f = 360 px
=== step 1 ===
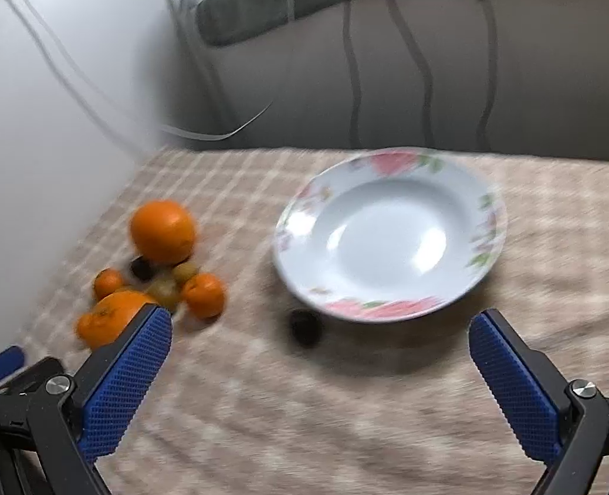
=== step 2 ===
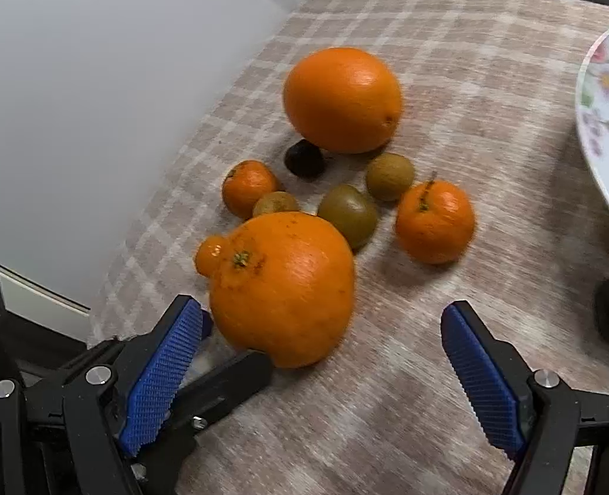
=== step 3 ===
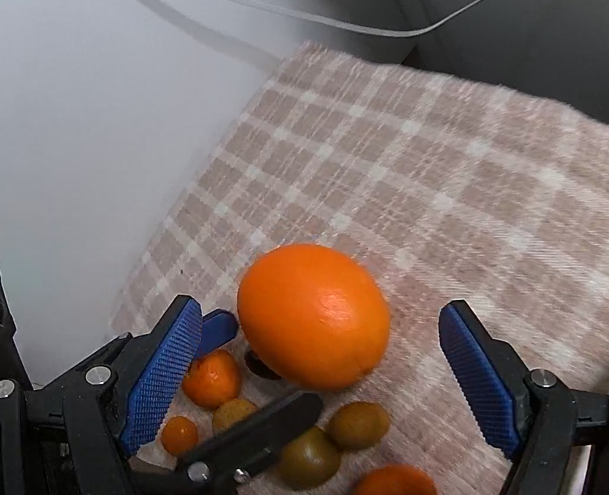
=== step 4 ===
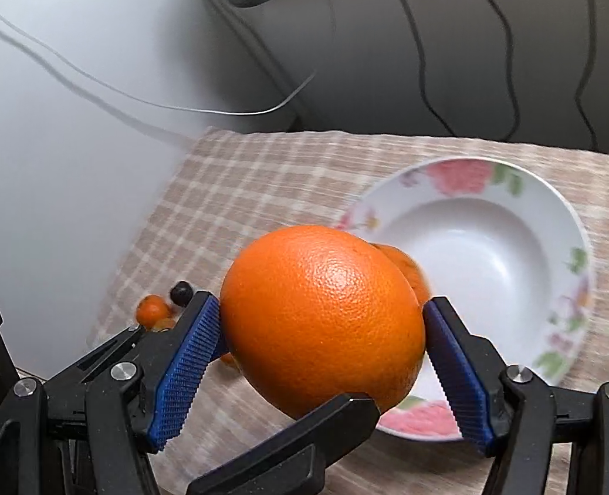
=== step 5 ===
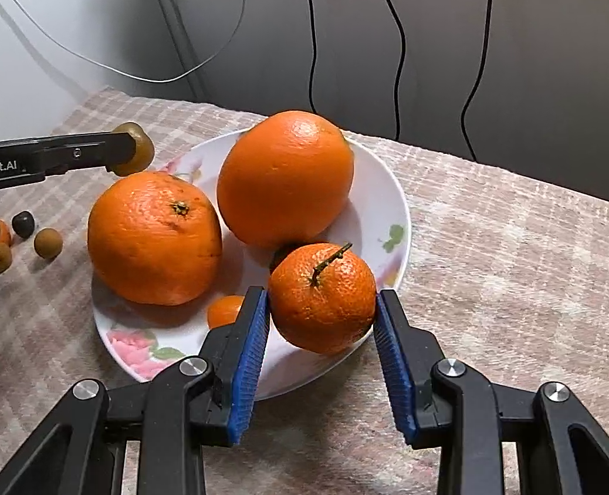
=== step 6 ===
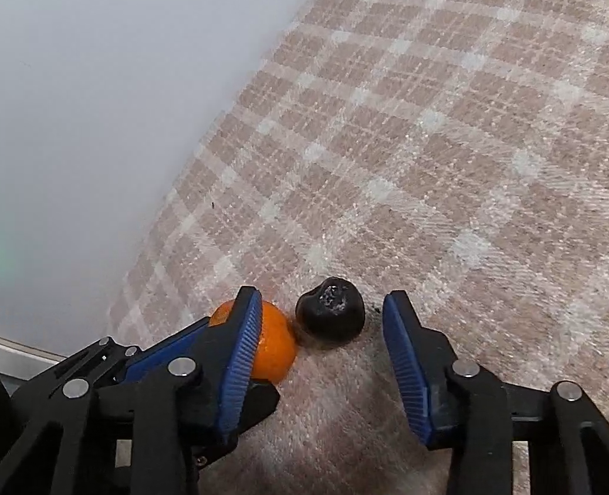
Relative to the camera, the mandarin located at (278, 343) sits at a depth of 139 mm.
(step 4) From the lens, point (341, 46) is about 420 mm away.
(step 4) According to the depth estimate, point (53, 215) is 388 mm from the camera.
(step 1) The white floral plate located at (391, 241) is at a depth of 293 mm.
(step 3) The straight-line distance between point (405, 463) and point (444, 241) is 114 mm.
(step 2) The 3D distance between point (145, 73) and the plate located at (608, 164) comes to 369 mm.
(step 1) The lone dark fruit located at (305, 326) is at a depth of 256 mm.
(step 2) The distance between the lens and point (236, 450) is 174 mm.
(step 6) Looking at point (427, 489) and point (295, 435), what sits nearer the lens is point (427, 489).
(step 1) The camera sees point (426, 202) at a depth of 302 mm.
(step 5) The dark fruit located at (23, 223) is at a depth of 269 mm.
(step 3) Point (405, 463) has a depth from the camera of 146 mm.
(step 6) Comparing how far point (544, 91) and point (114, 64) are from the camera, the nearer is point (544, 91).
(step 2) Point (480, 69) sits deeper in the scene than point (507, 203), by 38 mm.
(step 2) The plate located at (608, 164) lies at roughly 105 mm from the camera.
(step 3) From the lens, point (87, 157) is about 247 mm away.
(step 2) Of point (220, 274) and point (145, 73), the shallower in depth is point (220, 274).
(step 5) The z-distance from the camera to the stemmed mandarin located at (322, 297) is 107 mm.
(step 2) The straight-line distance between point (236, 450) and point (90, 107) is 310 mm.
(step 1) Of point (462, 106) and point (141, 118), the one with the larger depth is point (141, 118).
